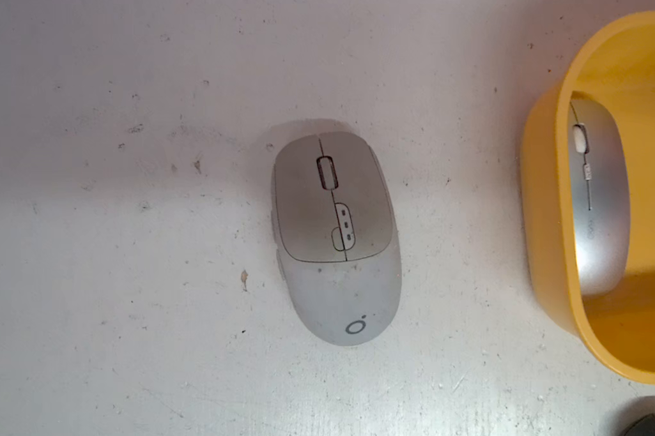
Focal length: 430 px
[request] The grey-white mouse located at (334, 220) — how wide is it in reality?
[a] 108 mm
[b] 60 mm
[reply] [b] 60 mm
[request] Determine the distance from the silver mouse located at (593, 143) to the grey-white mouse located at (334, 220).
[a] 153 mm
[b] 312 mm
[reply] [a] 153 mm
